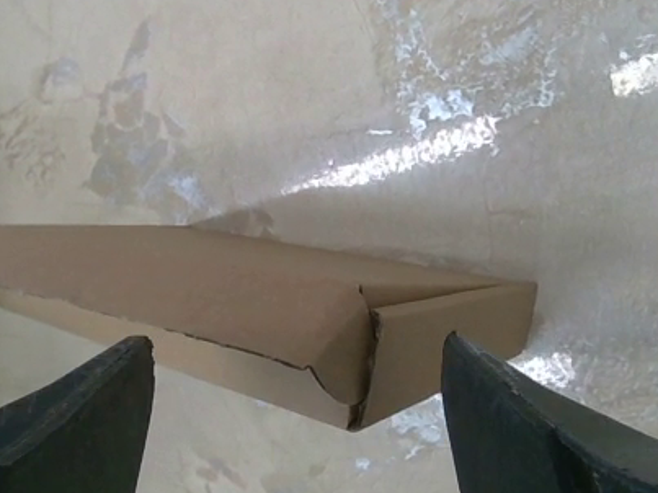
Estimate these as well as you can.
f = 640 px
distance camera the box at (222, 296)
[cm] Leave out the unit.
17.1
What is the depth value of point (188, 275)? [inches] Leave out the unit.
7.3
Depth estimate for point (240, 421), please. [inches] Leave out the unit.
14.6
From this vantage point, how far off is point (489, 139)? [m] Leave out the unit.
0.268
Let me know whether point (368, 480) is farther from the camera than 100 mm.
yes
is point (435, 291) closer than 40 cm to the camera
yes
